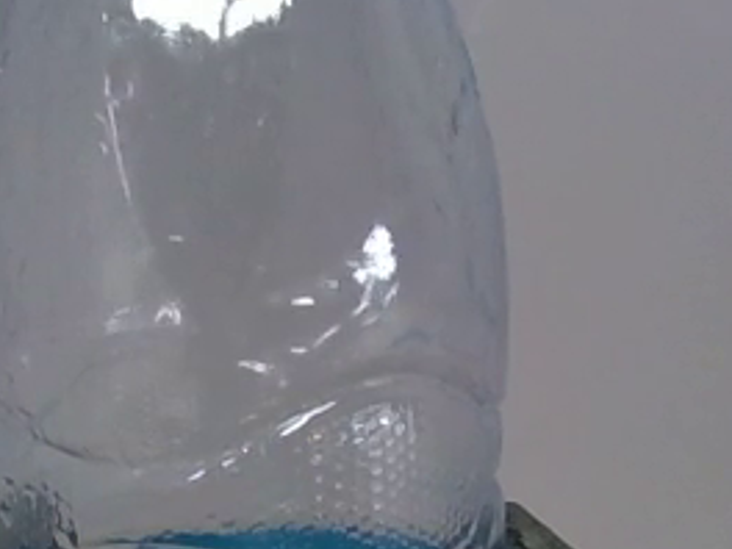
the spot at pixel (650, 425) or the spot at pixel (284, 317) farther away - The spot at pixel (650, 425).
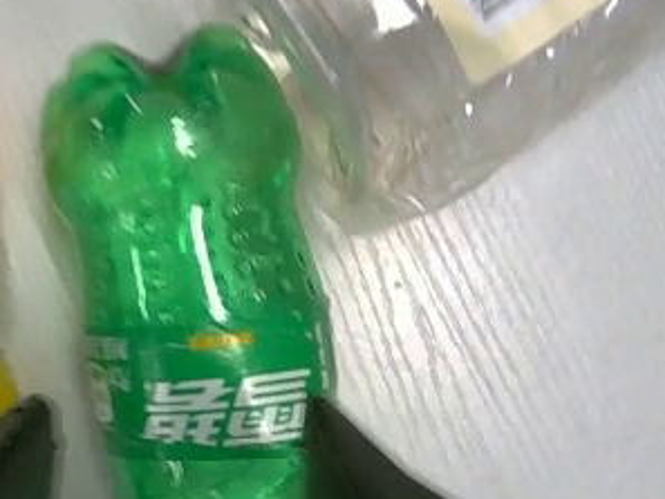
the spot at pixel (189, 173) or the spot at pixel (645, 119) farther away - The spot at pixel (645, 119).
